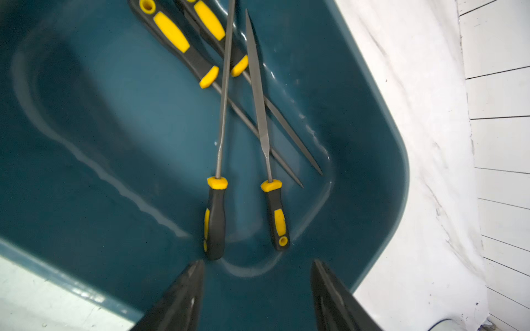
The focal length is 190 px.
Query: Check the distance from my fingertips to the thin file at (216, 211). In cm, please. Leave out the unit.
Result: 5.5
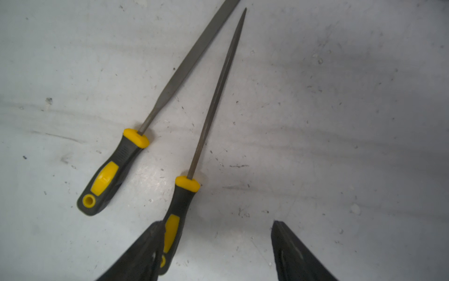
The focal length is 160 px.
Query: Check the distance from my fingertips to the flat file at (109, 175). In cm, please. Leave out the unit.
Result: 7.7
